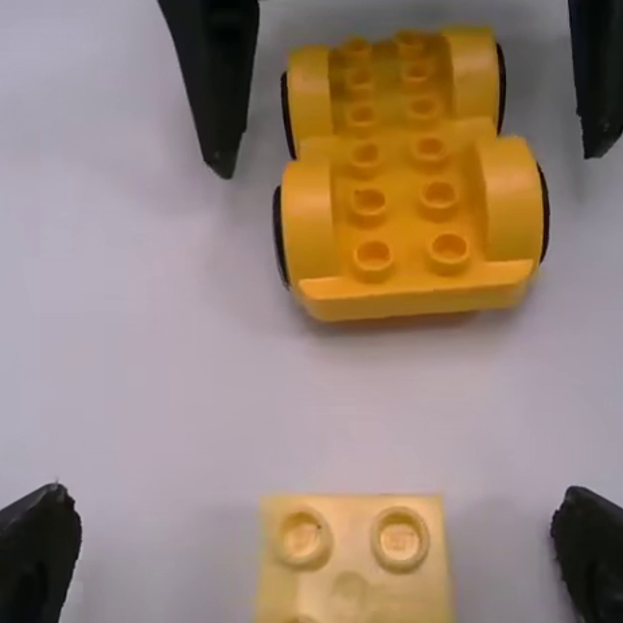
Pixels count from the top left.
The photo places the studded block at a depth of 0.085 m.
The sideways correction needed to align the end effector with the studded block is 0.007 m to the right.
